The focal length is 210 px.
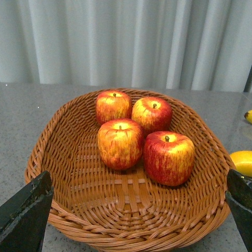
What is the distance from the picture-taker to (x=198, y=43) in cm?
61.6

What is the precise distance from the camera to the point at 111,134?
0.910 ft

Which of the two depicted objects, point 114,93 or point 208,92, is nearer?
point 114,93

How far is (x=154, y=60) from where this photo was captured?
0.653m

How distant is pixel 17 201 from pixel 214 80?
2.282 feet

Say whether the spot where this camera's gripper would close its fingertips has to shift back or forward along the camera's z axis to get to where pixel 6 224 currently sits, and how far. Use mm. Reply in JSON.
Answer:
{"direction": "back", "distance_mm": 39}

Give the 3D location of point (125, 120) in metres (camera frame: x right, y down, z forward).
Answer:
(-0.002, -0.009, 0.309)

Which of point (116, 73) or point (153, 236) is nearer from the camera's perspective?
point (153, 236)

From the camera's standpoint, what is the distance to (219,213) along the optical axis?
179mm

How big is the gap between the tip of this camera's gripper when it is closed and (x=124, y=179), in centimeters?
19.1

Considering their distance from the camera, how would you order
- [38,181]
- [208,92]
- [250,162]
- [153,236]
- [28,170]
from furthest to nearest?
[208,92], [250,162], [28,170], [153,236], [38,181]

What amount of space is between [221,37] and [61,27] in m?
0.458

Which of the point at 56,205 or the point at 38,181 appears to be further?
the point at 56,205

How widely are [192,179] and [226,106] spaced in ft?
1.160

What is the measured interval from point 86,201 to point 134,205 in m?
0.057

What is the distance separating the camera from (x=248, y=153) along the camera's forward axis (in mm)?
323

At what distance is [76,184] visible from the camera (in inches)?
10.71

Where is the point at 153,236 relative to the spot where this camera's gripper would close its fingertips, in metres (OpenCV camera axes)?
(0.017, 0.062, 0.059)

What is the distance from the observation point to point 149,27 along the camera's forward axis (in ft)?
1.935

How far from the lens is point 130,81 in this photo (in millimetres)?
673

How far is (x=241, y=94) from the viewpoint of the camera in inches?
25.40

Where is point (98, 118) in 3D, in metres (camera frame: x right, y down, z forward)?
(-0.051, -0.014, 0.375)

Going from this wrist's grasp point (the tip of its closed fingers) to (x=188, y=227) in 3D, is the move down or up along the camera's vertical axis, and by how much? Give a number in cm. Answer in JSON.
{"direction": "down", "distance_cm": 5.8}

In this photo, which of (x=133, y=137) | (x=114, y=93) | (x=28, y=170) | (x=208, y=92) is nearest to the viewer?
(x=28, y=170)

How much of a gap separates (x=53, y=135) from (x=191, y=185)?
7.84 inches

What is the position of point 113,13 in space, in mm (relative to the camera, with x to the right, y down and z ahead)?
(-36, -314, 584)

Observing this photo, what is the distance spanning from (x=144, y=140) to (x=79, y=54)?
0.452 metres
